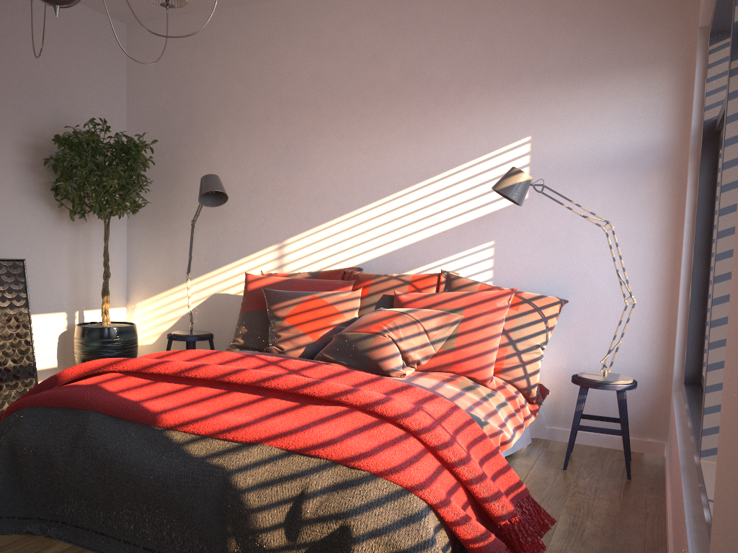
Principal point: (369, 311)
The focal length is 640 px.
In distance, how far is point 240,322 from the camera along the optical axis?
402 cm

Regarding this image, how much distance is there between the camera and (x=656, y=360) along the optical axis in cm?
370

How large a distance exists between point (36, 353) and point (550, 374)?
3580 mm

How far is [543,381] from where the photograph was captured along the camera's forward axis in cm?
398

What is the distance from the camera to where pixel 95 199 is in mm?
4377

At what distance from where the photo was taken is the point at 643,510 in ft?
9.44

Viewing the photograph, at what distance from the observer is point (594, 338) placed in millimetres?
3830

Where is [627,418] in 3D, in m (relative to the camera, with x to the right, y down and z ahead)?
(1.43, 0.59, 3.54)

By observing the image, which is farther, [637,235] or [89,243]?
[89,243]

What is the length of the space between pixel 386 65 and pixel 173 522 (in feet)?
10.6

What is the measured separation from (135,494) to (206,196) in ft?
8.07

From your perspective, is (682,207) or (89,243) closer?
(682,207)

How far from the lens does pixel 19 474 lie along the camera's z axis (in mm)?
2494

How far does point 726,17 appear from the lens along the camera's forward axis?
3048mm

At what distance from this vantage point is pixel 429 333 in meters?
3.35

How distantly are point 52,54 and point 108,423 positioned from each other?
335 cm

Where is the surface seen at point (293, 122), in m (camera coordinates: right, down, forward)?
(-0.54, -1.36, 4.58)

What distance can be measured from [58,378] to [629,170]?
10.5ft

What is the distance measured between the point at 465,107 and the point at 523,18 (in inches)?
24.0

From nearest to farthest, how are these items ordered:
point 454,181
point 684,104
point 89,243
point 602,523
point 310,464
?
point 310,464
point 602,523
point 684,104
point 454,181
point 89,243

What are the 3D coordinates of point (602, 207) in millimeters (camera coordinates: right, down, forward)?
(1379, -617, 3763)

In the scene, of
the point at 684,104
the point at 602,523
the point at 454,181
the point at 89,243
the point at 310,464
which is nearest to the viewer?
the point at 310,464

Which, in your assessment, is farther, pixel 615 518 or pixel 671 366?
pixel 671 366
